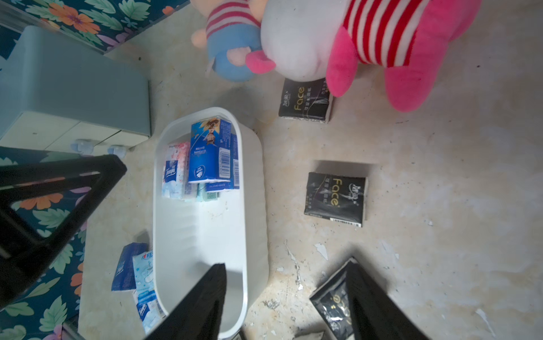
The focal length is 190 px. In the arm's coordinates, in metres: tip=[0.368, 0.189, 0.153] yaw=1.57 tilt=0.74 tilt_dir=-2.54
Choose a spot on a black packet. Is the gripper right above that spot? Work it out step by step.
Black packet: at (331, 300)
Where the gripper would land: (335, 229)
Error right in the picture ~ -0.003 m
Error up in the picture ~ -0.062 m
Picture right, in the arm's axes = (cos(yaw), sin(yaw)) = (cos(1.57), sin(1.57)) = (0.001, 1.000)
Picture up, in the arm's axes = (-sin(yaw), cos(yaw)) = (-1.000, 0.001)
Move = error right * picture right + error up * picture up = -0.003 * (0.001, 1.000) + (-0.062) * (-1.000, 0.001) = (0.062, -0.003) m
Target = tip + move = (0.368, 0.189) + (0.062, -0.003) = (0.430, 0.186) m
Length of the move = sqrt(0.062**2 + (-0.003)**2) = 0.062 m
Lined up (within 0.02 m)? 0.062 >= 0.02, so no
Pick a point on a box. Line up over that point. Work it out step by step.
Box: at (256, 177)
Where the gripper would land: (335, 229)
Error right in the picture ~ -0.090 m
Error up in the picture ~ 0.057 m
Picture right, in the arm's axes = (cos(yaw), sin(yaw)) = (cos(1.57), sin(1.57)) = (0.001, 1.000)
Picture up, in the arm's axes = (-sin(yaw), cos(yaw)) = (-1.000, 0.001)
Move = error right * picture right + error up * picture up = -0.090 * (0.001, 1.000) + 0.057 * (-1.000, 0.001) = (-0.057, -0.090) m
Target = tip + move = (0.368, 0.189) + (-0.057, -0.090) = (0.311, 0.099) m
Length of the move = sqrt((-0.057)**2 + (-0.090)**2) = 0.107 m
Lined up already (within 0.02 m)? 0.107 >= 0.02, so no
